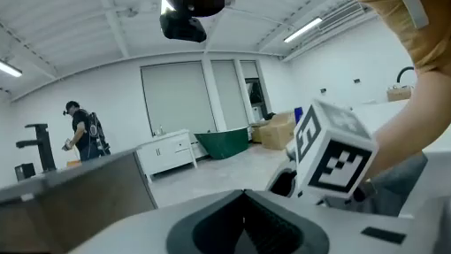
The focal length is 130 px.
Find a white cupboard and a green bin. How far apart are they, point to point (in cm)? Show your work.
White cupboard: at (166, 152), depth ≈ 237.2 cm
Green bin: at (223, 142), depth ≈ 276.6 cm
Difference across the image ≈ 108.3 cm
Depth difference = 276.6 - 237.2 = 39.4 cm
Straight-line distance = sqrt(difference across the image^2 + depth difference^2) = sqrt(108.3^2 + 39.4^2) = 115.2 cm
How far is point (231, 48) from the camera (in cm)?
351.9
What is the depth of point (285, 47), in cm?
414.2
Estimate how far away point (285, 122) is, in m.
2.620
